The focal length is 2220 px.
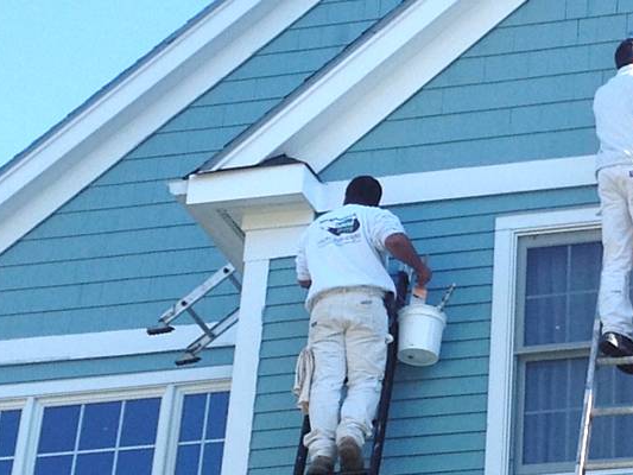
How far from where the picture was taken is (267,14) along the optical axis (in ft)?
52.2

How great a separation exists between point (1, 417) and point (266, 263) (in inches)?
112

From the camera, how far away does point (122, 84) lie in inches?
619

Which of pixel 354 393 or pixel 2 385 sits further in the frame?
pixel 2 385

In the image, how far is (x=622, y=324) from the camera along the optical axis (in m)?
11.4

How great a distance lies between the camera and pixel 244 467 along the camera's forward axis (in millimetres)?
12032

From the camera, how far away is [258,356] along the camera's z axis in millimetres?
12398

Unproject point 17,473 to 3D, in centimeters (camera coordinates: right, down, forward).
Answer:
(-193, 152, 1439)

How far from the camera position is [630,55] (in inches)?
475

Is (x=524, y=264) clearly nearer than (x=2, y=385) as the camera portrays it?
Yes

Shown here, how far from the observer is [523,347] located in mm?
11928

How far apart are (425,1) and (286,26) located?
322cm

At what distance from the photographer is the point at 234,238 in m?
13.1

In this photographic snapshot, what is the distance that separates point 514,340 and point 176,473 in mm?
3063

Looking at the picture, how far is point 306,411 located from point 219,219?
5.18 feet

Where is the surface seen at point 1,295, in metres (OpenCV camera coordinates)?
(-2.15, 0.39, 15.20)

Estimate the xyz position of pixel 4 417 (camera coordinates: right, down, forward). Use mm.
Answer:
(-2059, 1186, 14679)

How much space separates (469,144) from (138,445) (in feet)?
10.5

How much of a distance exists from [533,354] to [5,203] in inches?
195

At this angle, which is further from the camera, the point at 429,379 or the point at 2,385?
the point at 2,385

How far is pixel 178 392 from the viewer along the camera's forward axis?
47.2 ft
